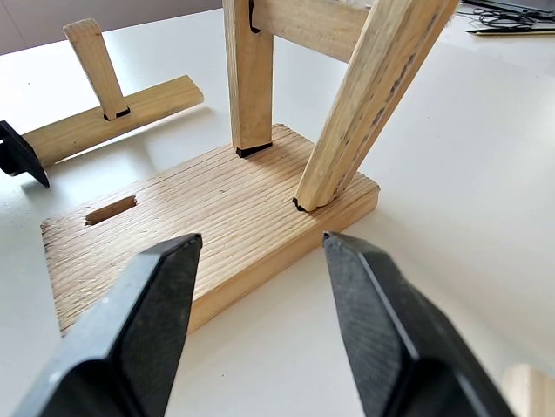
From the lens, pixel (379,297) is about 62 millimeters away.
The camera is separated from pixel (392,294) by 61 millimeters.
The depth of pixel (271,269) is 179 millimeters.
Out of pixel (534,84) and pixel (82,157), the one further from the camera is pixel (534,84).
Weighing pixel (295,307) against pixel (289,399) for camera distance, the nearer is pixel (289,399).
